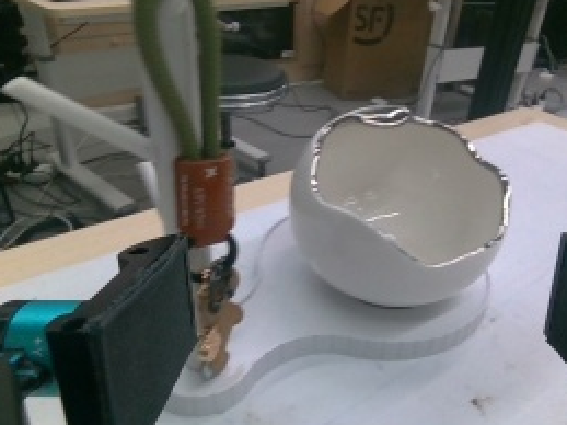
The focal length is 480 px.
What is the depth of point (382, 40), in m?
2.591
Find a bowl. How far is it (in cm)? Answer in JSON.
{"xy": [397, 191], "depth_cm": 35.7}
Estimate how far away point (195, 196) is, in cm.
18.3
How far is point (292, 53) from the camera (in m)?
2.802
